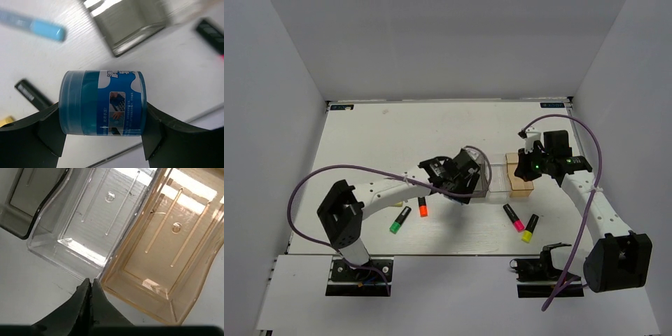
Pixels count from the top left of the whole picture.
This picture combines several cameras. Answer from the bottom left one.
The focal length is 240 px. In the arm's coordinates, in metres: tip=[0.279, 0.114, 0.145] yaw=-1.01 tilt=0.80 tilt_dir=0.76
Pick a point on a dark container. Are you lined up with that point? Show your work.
Dark container: pixel (21, 173)
Spot straight below the gripper: (110, 266)
Error right in the picture ≈ -0.121 m
Error up in the picture ≈ 0.101 m
Picture right, in the arm's axes = (cos(yaw), sin(yaw)) = (cos(-1.01), sin(-1.01)) = (0.532, -0.847)
Picture up, in the arm's axes = (-sin(yaw), cos(yaw)) = (0.847, 0.532)
Move = error right · picture right + error up · picture up = -0.121 · (0.532, -0.847) + 0.101 · (0.847, 0.532) = (0.021, 0.156) m
Goal = tip + move = (0.279, 0.114) + (0.021, 0.156) = (0.300, 0.270) m
Distance to move = √(0.021² + 0.156²) = 0.157 m
Lined up (within 0.02 m)? 0.157 ≥ 0.02, so no
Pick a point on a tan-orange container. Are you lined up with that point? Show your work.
Tan-orange container: pixel (194, 222)
Spot straight below the gripper: (110, 266)
Error right in the picture ≈ 0.080 m
Error up in the picture ≈ 0.042 m
Picture right, in the arm's axes = (cos(yaw), sin(yaw)) = (cos(-1.01), sin(-1.01)) = (0.532, -0.847)
Picture up, in the arm's axes = (-sin(yaw), cos(yaw)) = (0.847, 0.532)
Move = error right · picture right + error up · picture up = 0.080 · (0.532, -0.847) + 0.042 · (0.847, 0.532) = (0.078, -0.045) m
Goal = tip + move = (0.279, 0.114) + (0.078, -0.045) = (0.357, 0.069) m
Distance to move = √(0.078² + (-0.045)²) = 0.090 m
Lined up (within 0.02 m)? 0.090 ≥ 0.02, so no
